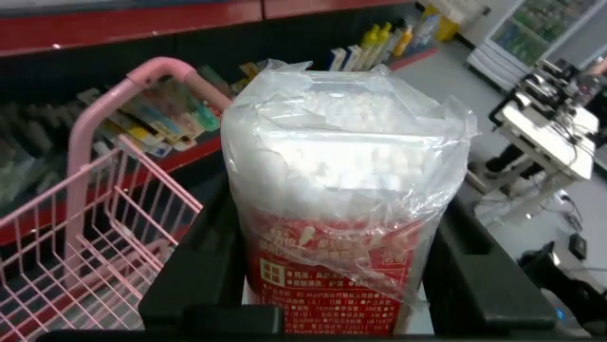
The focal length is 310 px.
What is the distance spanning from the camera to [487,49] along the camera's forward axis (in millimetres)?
3053

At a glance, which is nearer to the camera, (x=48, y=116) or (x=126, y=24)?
(x=126, y=24)

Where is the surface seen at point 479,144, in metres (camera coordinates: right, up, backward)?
(1.366, 0.224, -2.347)

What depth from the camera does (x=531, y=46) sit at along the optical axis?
294.5 cm

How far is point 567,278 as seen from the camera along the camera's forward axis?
4.925 feet

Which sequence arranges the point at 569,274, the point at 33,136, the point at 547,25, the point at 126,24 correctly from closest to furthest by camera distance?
the point at 126,24, the point at 33,136, the point at 569,274, the point at 547,25

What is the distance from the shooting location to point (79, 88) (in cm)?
82.1

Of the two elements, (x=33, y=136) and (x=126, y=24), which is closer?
(x=126, y=24)

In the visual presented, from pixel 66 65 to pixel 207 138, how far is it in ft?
1.227

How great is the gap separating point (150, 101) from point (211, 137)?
0.193m

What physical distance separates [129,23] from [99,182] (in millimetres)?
385

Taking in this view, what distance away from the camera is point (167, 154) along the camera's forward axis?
0.830 m

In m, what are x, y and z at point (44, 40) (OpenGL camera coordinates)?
(-0.341, 0.180, -0.418)

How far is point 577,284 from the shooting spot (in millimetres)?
1500

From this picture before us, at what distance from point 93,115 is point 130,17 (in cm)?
16.6

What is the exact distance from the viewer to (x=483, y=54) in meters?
3.064

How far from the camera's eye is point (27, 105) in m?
0.742

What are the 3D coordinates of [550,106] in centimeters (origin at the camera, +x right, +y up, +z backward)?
(99.5, 26.8, -121.8)

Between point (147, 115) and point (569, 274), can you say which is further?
point (569, 274)

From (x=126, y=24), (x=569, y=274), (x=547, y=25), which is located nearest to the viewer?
(x=126, y=24)

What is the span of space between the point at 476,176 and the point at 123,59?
6.914ft

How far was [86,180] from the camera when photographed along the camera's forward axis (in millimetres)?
524

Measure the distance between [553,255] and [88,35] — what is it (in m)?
2.009
